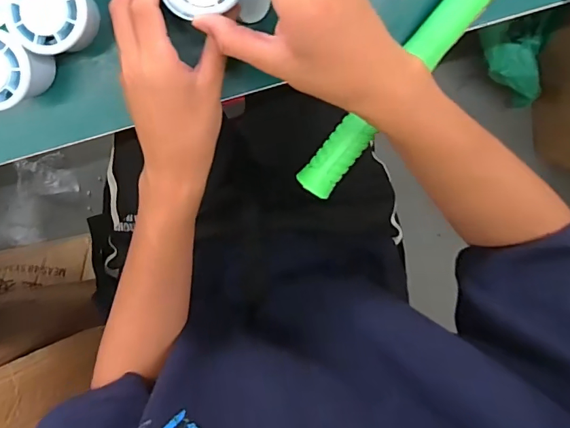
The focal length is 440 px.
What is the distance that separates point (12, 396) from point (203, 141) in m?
0.339

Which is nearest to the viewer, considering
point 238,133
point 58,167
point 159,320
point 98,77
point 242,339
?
point 98,77

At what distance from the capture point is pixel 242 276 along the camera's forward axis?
1.539 ft

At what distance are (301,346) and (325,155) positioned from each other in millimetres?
156

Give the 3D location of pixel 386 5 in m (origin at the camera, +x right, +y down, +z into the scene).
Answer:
(0.078, -0.167, 0.356)

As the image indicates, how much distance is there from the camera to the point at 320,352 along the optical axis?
15.02 inches

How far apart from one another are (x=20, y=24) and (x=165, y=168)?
144mm

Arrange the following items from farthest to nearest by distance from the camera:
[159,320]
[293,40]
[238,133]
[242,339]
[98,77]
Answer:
[238,133] → [242,339] → [159,320] → [98,77] → [293,40]

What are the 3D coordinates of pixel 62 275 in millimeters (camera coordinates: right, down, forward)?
(-502, 140, 947)

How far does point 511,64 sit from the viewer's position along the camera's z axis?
1008mm

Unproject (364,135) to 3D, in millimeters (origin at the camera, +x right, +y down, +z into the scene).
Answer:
(59, -65, 367)

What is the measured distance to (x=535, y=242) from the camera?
0.385 meters

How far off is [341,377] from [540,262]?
0.531 feet

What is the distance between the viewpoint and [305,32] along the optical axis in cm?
24.9

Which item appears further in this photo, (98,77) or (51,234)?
(51,234)

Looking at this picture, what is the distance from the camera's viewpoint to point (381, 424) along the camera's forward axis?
1.047 ft

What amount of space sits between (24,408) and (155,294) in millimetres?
228

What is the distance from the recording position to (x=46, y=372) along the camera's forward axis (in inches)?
18.40

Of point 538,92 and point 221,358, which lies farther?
point 538,92

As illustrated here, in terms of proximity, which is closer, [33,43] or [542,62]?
[33,43]

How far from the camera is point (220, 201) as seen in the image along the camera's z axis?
0.551m

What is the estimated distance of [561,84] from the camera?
1028 millimetres

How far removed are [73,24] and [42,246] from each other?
3.062 ft
